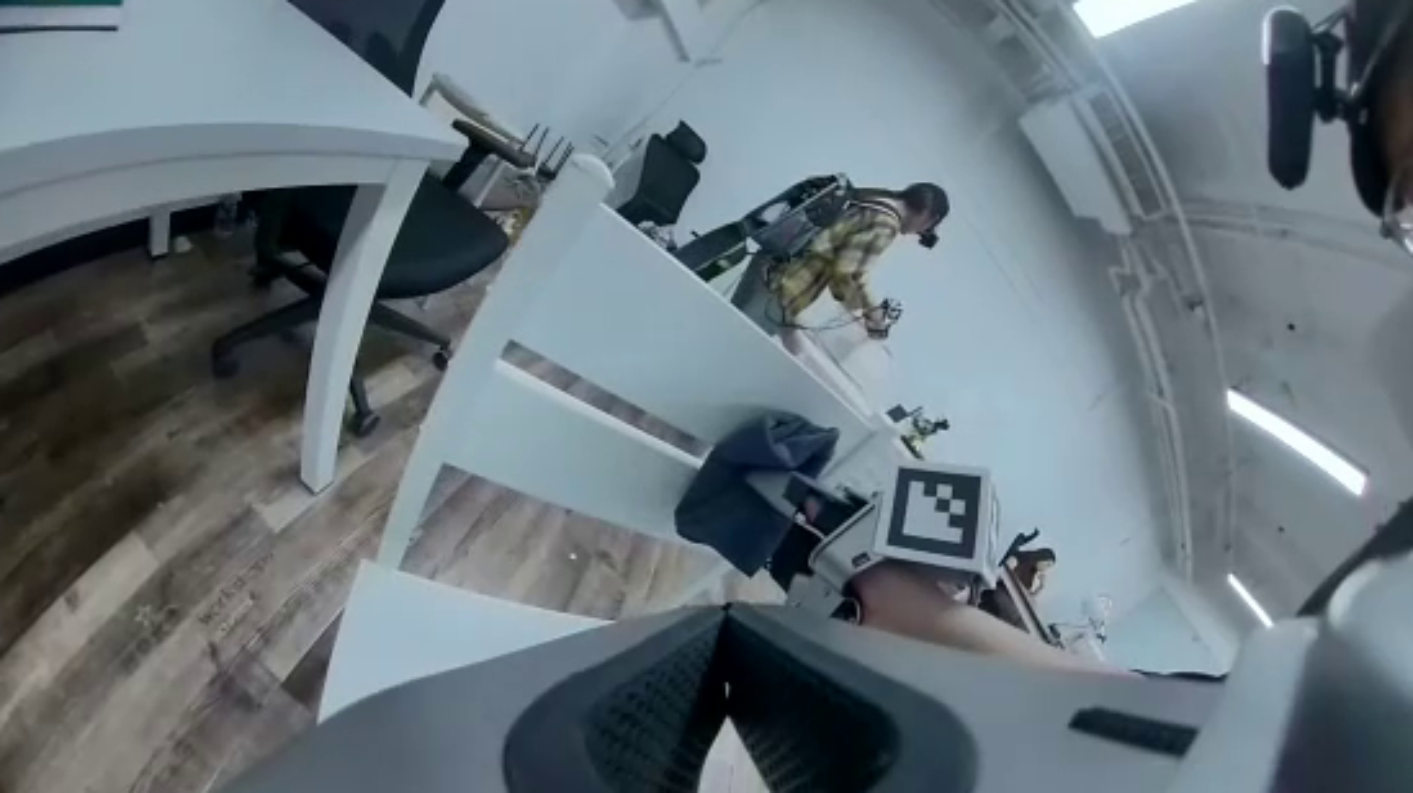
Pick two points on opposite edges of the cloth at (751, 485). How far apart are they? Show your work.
Actual span ≈ 13.6 cm
Edge pixels: (713, 549), (794, 415)
Span in the image = sqrt((794 - 713)^2 + (549 - 415)^2) = 157 px
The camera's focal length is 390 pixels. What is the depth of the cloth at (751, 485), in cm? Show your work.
Distance = focal length * actual span / span in the image = 390 * 13.6 / 157 = 33.8 cm
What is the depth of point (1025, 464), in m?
3.042
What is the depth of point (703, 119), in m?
2.191
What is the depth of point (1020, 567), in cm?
283.9
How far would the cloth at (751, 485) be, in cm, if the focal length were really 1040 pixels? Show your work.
Distance = focal length * actual span / span in the image = 1040 * 13.6 / 157 = 90.1 cm
